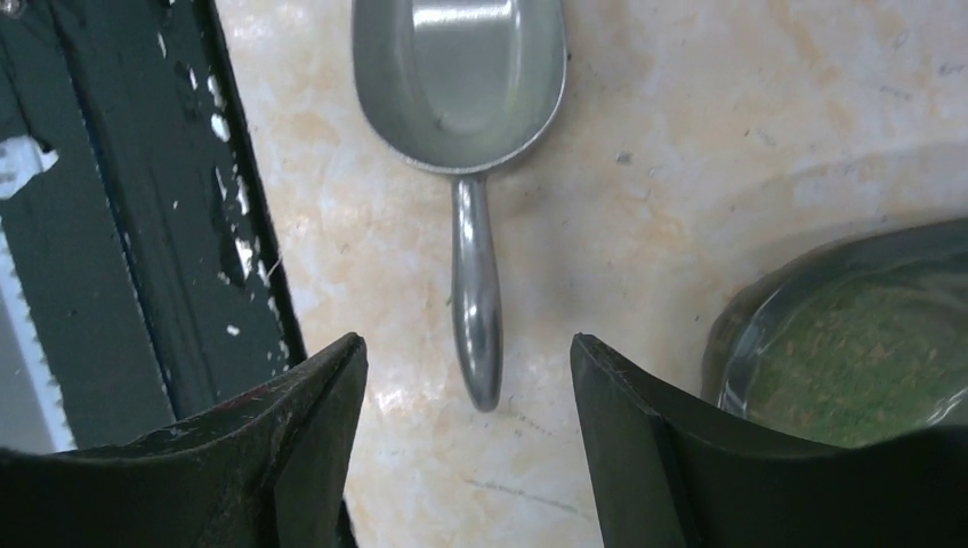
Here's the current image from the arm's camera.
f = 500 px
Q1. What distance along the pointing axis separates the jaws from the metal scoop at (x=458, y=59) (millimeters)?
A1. 134 millimeters

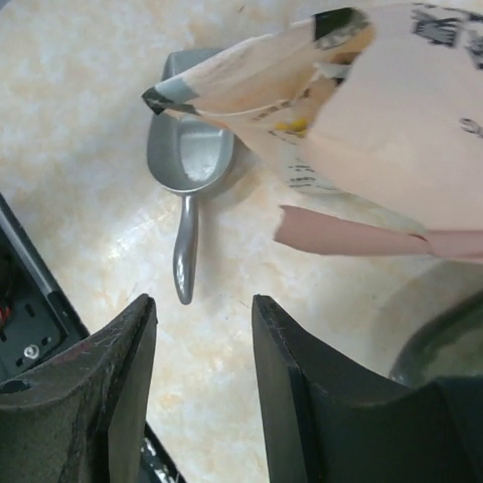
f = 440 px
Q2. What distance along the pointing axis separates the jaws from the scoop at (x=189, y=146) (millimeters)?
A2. 266 millimeters

